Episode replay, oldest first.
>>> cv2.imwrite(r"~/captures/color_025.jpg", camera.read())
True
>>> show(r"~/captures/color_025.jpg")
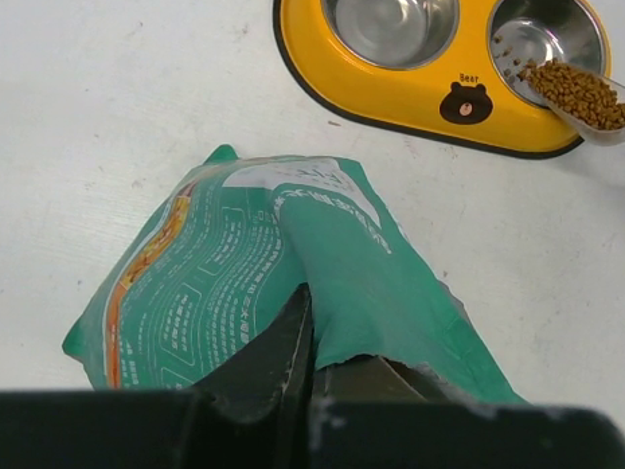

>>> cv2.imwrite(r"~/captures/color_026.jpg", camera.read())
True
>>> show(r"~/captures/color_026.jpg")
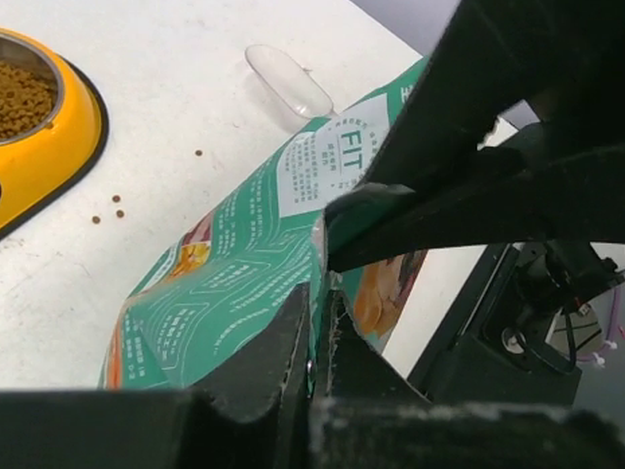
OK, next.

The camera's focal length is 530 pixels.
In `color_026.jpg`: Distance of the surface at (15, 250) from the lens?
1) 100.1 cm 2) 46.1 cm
2
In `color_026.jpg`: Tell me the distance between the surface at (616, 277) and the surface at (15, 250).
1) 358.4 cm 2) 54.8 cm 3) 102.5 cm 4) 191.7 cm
2
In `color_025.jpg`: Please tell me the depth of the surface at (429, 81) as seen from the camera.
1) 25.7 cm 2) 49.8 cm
2
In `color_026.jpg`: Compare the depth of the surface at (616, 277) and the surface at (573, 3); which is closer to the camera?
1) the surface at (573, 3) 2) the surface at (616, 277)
1
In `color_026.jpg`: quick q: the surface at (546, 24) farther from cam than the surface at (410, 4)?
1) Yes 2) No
2
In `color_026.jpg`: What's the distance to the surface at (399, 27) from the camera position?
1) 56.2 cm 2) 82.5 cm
2
